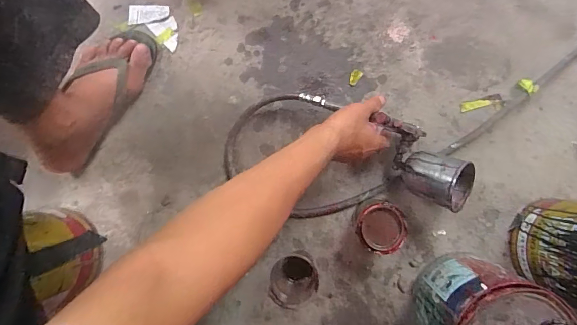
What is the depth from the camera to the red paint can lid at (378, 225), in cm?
55.5
